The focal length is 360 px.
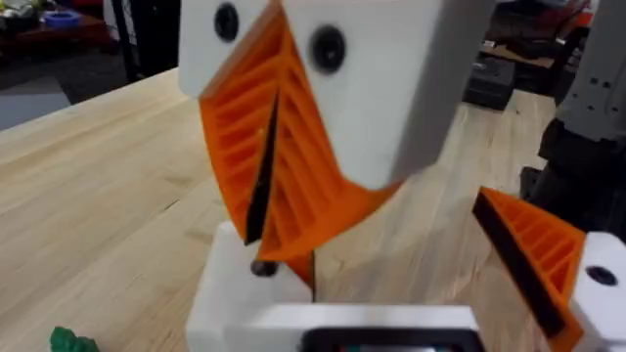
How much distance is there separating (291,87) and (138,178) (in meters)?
0.420

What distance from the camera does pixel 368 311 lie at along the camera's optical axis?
87mm

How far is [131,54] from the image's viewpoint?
6.188 ft

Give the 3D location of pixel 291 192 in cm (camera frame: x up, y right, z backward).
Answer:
(-0.5, -0.7, -13.2)

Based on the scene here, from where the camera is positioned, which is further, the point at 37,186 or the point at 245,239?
the point at 37,186

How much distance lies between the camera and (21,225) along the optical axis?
1.295 ft

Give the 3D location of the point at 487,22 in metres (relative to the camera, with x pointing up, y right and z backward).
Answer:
(0.041, 0.046, -0.092)

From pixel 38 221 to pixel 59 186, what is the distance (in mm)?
64

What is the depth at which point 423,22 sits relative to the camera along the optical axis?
8.1 cm

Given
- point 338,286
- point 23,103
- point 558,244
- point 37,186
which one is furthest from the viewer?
point 23,103

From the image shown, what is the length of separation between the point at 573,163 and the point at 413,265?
0.679ft

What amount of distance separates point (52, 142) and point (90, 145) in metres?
0.055

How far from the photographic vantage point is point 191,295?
0.339m

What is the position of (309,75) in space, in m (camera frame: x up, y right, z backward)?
(0.030, 0.000, -0.104)

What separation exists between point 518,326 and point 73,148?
0.595m

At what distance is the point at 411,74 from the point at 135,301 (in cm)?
33.7

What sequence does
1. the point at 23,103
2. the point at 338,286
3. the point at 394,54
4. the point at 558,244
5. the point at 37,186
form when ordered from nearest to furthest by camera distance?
the point at 394,54
the point at 558,244
the point at 338,286
the point at 37,186
the point at 23,103

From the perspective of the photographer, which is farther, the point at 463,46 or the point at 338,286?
the point at 338,286

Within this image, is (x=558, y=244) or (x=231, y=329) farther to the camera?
(x=558, y=244)

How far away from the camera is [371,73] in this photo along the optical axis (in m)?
0.092

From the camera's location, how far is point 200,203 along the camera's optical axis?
443 mm

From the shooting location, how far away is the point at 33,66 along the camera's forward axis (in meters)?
2.163

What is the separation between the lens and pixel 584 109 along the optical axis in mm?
365
